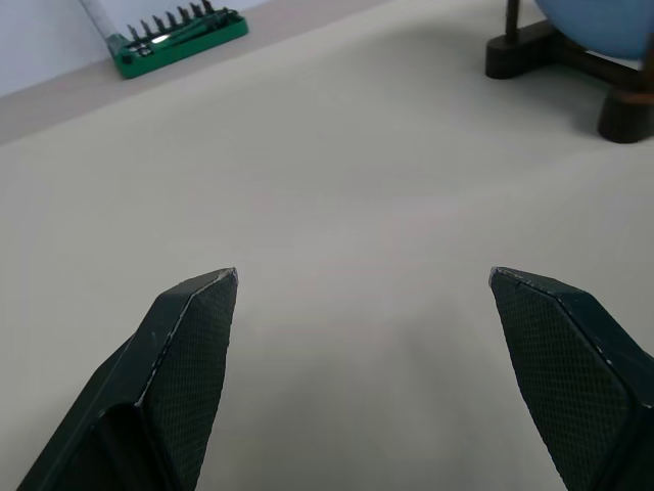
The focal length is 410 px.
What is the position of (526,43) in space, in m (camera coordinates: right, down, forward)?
(0.115, -0.116, 0.228)

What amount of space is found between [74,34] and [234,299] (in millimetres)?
554

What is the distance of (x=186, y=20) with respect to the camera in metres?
0.470

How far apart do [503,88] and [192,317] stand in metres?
0.228

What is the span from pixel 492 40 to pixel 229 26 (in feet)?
1.047

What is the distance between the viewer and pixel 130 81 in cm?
41.9

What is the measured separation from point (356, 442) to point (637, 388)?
0.061m

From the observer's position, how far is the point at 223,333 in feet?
0.289

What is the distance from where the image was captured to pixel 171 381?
63mm

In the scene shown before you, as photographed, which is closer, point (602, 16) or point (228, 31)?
point (602, 16)

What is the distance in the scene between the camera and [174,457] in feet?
0.203

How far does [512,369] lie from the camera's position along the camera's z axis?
9.3cm

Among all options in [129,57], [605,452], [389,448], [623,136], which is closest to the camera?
[605,452]

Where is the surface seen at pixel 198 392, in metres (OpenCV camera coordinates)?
(-0.023, 0.026, 0.072)

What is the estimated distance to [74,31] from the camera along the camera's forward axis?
19.12 inches

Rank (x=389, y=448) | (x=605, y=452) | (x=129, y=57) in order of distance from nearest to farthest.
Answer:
(x=605, y=452)
(x=389, y=448)
(x=129, y=57)

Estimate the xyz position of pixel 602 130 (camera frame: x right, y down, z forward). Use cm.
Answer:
(12.5, -5.3, 18.0)

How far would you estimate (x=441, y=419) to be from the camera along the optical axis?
0.310 feet

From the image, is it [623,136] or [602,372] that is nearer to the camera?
[602,372]

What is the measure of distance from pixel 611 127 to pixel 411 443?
0.544 feet

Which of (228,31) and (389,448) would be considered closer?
(389,448)

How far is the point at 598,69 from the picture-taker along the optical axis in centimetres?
20.4

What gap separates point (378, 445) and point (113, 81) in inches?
18.49
